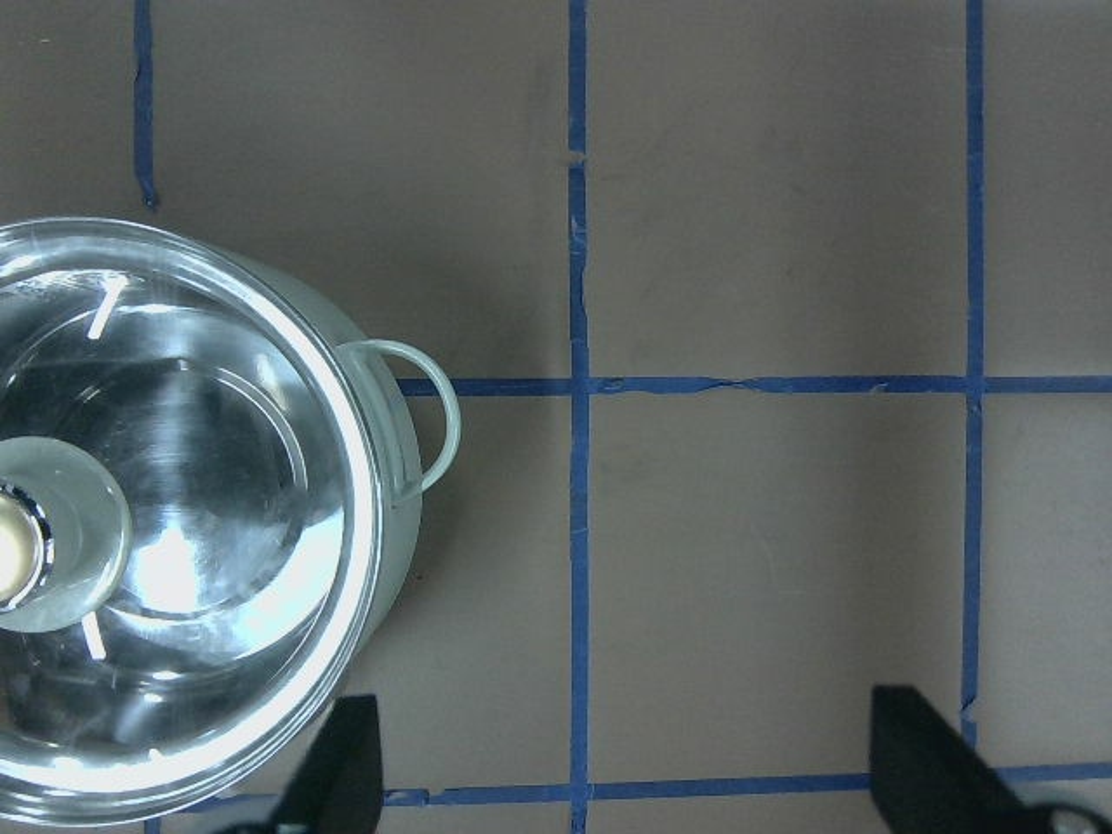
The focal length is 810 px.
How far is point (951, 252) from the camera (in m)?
0.474
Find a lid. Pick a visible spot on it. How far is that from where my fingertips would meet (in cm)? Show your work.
Where the fingertips would meet: pixel (618, 708), depth ≈ 16.0 cm
Lid: pixel (191, 520), depth ≈ 42.0 cm
Ahead = object depth - fingertip depth = 42.0 - 16.0 = 26.0 cm
Right of the fingertips ≈ -20.3 cm
Down from the fingertips ≈ -0.4 cm
Total distance = sqrt(ahead^2 + right^2 + down^2) = sqrt(26.0^2 + (-20.3)^2 + (-0.4)^2) = 33.0 cm
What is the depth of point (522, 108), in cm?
45.8
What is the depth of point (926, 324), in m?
0.475
